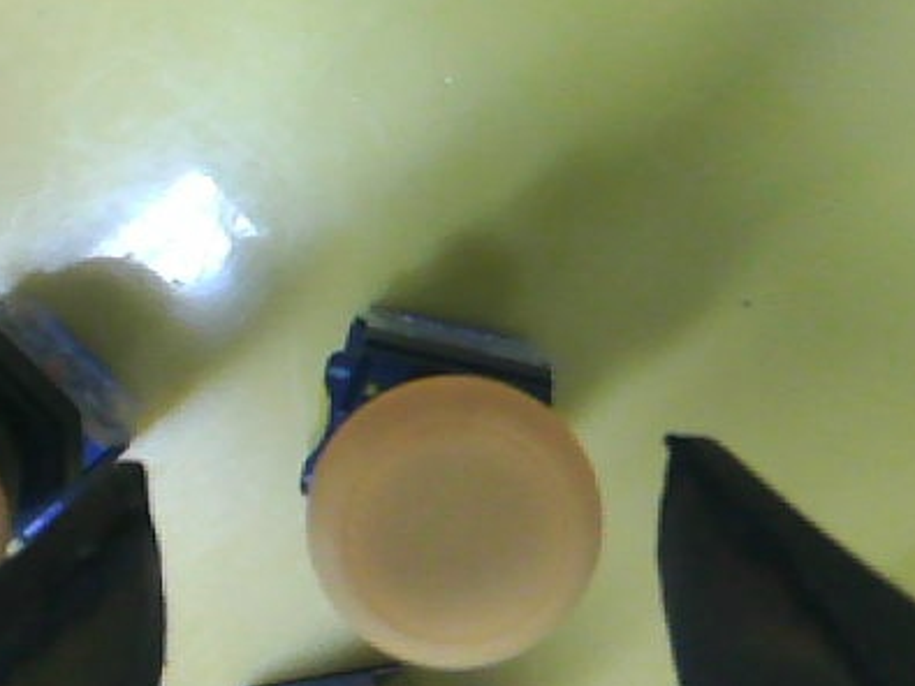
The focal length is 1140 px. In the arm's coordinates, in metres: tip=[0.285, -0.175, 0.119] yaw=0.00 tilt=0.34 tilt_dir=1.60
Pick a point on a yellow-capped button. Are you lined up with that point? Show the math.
Yellow-capped button: at (455, 515)
Where the gripper would land: (430, 469)
Offset right in the image: about 0.003 m
Offset up in the image: about -0.006 m
Image right, in the arm's axes = (cos(yaw), sin(yaw)) = (cos(0.00), sin(0.00)) = (1.000, 0.000)
Image up, in the arm's axes = (-sin(yaw), cos(yaw)) = (0.000, 1.000)
Move = offset right * image right + offset up * image up = 0.003 * (1.000, 0.000) + (-0.006) * (0.000, 1.000) = (0.003, -0.006) m
New position = tip + move = (0.285, -0.175) + (0.003, -0.006) = (0.288, -0.181) m
Distance to move = sqrt(0.003^2 + (-0.006)^2) = 0.007 m
Lined up (within 0.02 m)? 0.007 < 0.02, so yes
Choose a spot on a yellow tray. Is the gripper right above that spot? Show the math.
Yellow tray: at (663, 3)
Where the gripper would land: (430, 469)
Offset right in the image: about 0.046 m
Offset up in the image: about 0.071 m
Image right, in the arm's axes = (cos(yaw), sin(yaw)) = (cos(0.00), sin(0.00)) = (1.000, 0.000)
Image up, in the arm's axes = (-sin(yaw), cos(yaw)) = (0.000, 1.000)
Move = offset right * image right + offset up * image up = 0.046 * (1.000, 0.000) + 0.071 * (0.000, 1.000) = (0.046, 0.071) m
New position = tip + move = (0.285, -0.175) + (0.046, 0.071) = (0.331, -0.104) m
Distance to move = sqrt(0.046^2 + 0.071^2) = 0.085 m
Lined up (within 0.02 m)? 0.085 >= 0.02, so no
